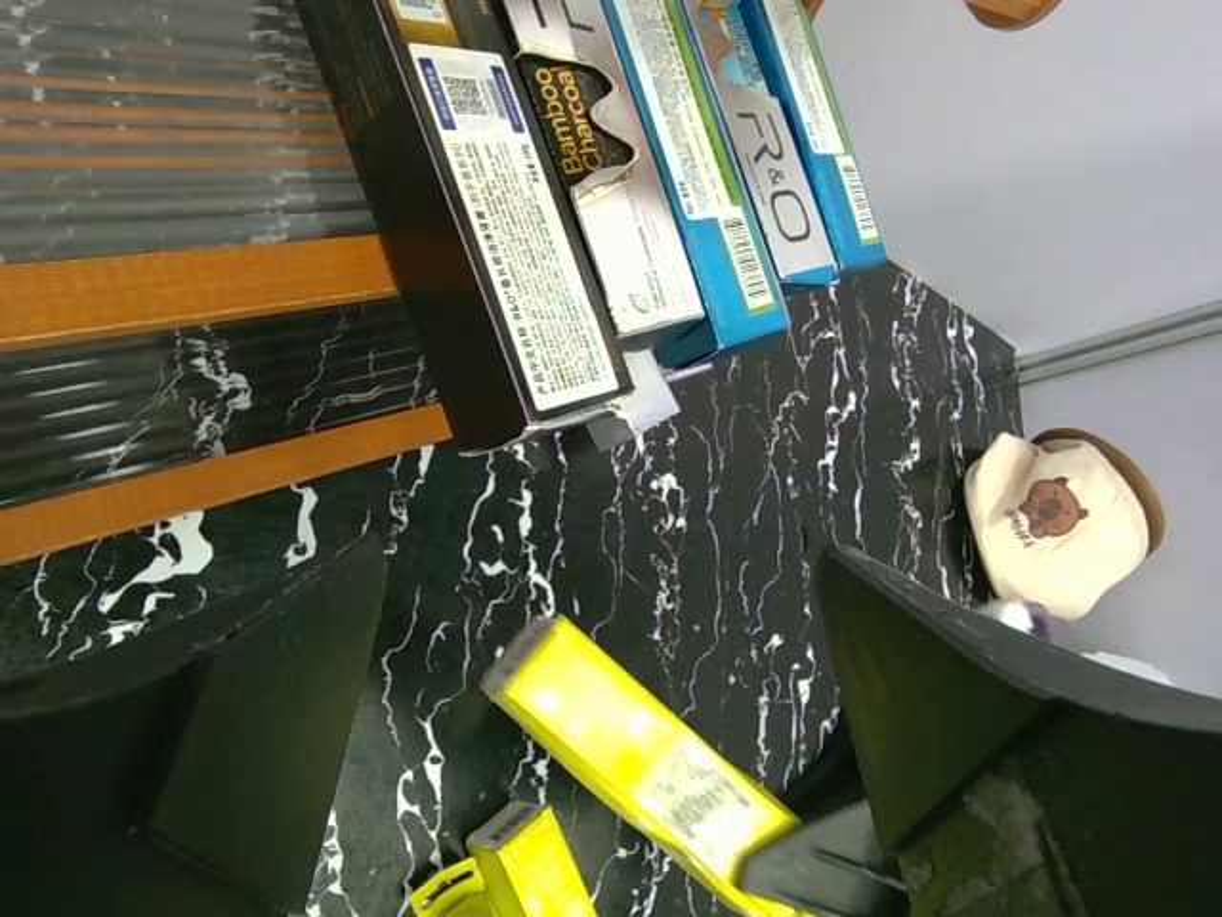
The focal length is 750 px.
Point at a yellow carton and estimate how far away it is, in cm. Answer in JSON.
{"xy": [583, 707], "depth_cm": 30.0}
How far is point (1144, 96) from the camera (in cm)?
55.7
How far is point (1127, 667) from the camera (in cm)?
71.8
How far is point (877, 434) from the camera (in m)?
0.708
